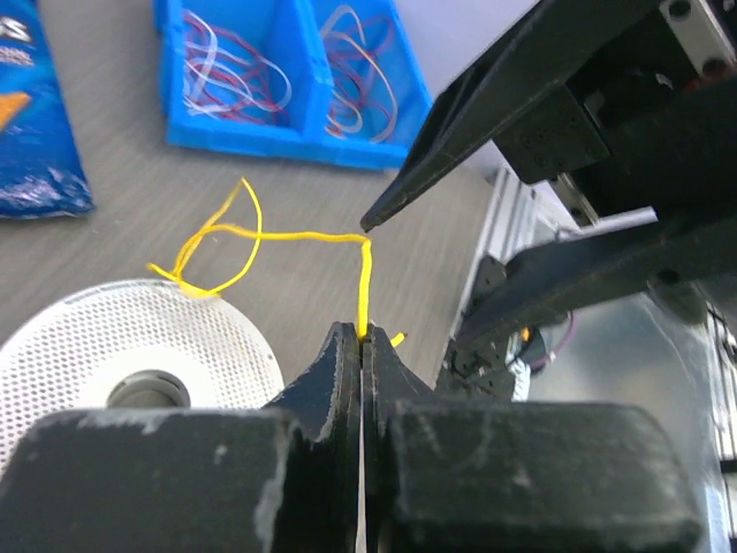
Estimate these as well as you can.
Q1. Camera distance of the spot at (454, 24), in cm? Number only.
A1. 64.4

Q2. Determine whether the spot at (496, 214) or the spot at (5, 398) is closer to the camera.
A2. spot at (5, 398)

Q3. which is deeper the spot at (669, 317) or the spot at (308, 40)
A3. spot at (669, 317)

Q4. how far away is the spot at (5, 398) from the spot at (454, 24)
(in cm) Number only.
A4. 67.0

